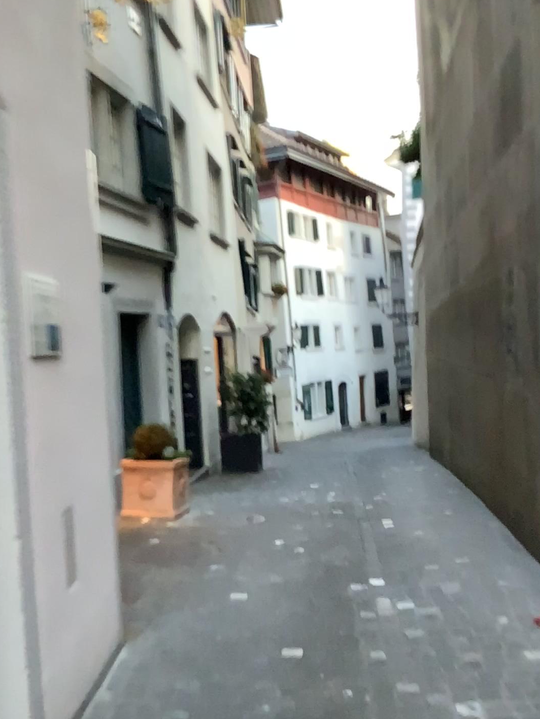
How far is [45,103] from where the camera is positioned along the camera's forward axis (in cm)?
322

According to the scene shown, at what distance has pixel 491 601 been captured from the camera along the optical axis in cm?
454

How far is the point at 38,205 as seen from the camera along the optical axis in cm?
303

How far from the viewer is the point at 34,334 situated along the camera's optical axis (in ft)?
9.49

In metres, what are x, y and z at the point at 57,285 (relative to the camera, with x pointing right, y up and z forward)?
(-0.85, 0.30, 3.22)

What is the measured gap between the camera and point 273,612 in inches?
177

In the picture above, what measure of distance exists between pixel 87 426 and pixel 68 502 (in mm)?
441

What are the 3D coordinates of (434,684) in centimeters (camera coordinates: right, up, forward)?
(69, -137, 344)

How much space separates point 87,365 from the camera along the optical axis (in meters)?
3.73

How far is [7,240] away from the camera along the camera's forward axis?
269cm

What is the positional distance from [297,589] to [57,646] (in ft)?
7.07

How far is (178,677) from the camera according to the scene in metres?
3.57

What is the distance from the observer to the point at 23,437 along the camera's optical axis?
2729 mm

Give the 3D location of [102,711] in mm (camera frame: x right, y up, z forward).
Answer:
(-663, -1396, 3234)
